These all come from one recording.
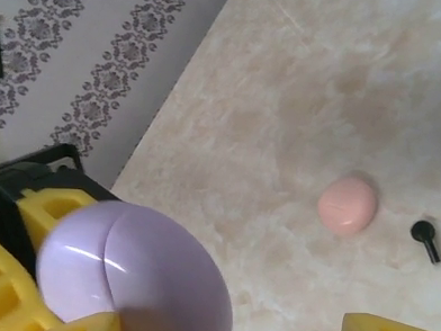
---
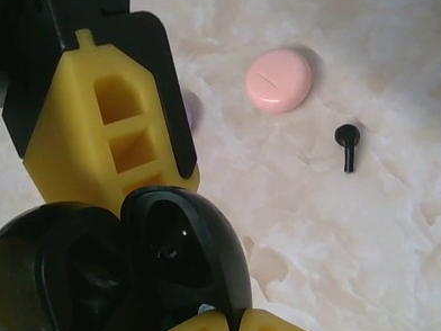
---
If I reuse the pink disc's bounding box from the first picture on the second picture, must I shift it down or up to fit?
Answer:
up
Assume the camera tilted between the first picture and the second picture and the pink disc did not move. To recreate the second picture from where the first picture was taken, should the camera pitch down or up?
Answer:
down
